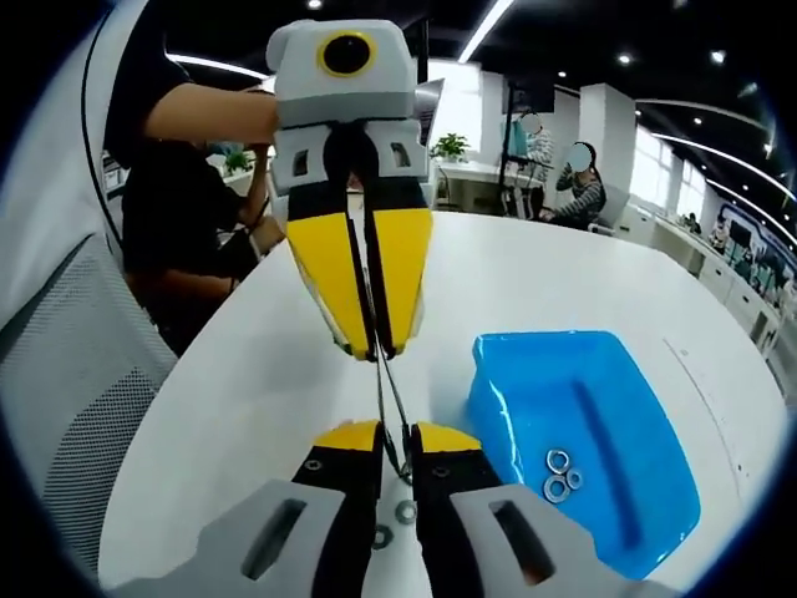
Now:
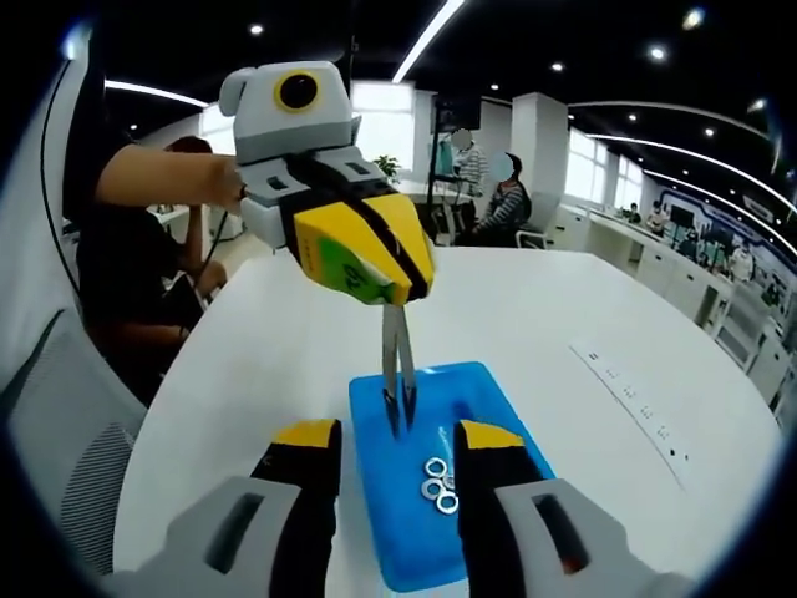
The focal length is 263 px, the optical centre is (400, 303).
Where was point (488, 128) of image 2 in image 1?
[558, 116]
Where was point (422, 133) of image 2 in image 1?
[491, 115]
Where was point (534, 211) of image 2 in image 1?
[607, 204]
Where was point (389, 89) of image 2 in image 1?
[455, 68]
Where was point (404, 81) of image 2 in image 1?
[470, 62]
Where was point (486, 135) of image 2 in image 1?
[554, 122]
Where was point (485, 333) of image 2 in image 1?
[587, 310]
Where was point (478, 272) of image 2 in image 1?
[568, 249]
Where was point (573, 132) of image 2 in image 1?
[639, 129]
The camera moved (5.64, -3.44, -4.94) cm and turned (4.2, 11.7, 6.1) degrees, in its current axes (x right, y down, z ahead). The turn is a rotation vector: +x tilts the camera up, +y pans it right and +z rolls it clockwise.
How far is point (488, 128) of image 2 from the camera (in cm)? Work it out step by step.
In image 1: (558, 116)
Lens distortion: too large to triangulate
Depth by eye ≈ 358.0 cm
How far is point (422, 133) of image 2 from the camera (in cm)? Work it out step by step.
In image 1: (491, 115)
Lens distortion: too large to triangulate
Depth by eye ≈ 361.6 cm
